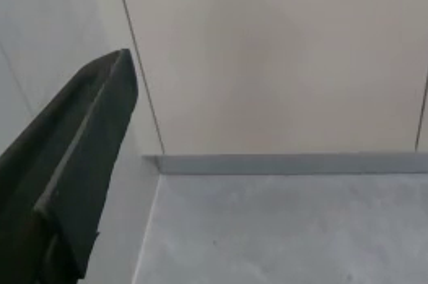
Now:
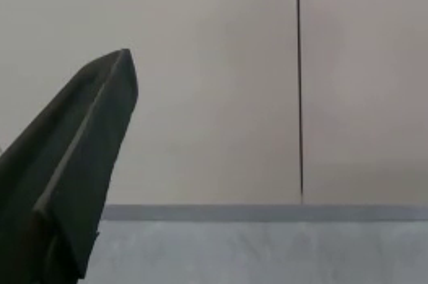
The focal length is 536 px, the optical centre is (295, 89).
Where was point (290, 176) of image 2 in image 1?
[410, 123]
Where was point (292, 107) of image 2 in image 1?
[425, 55]
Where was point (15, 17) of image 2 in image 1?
out of view
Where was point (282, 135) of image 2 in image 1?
[411, 83]
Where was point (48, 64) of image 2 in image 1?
[214, 15]
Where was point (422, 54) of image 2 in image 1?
out of view
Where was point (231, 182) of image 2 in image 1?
[356, 130]
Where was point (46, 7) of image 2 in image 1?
out of view
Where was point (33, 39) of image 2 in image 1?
out of view
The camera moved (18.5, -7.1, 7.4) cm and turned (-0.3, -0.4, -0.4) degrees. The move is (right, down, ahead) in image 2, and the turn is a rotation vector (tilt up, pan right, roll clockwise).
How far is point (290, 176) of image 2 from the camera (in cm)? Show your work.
In image 1: (410, 123)
Lens distortion: small
Without the rotation = (410, 123) rotated by (0.3, 0.4, 0.4) degrees = (414, 121)
Parallax in x = 414 - 290 = 124 px
Pixels from centre = 414 - 295 = 119 px
Depth = (focal length * move right - pixels from centre * move ahead) / parallax = (536 * 18.5 - 119 * 7.4) / 124 = (9916 - 880.6) / 124 = 9035.4 / 124 = 72.9 cm
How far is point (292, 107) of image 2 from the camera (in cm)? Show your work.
In image 1: (425, 55)
Lens distortion: small
Without the rotation = (425, 55) rotated by (0.3, 0.4, 0.4) degrees = (429, 53)
Parallax in x = 429 - 292 = 137 px
Pixels from centre = 429 - 295 = 134 px
Depth = (focal length * move right - pixels from centre * move ahead) / parallax = (536 * 18.5 - 134 * 7.4) / 137 = (9916 - 991.6) / 137 = 8924.4 / 137 = 65.1 cm
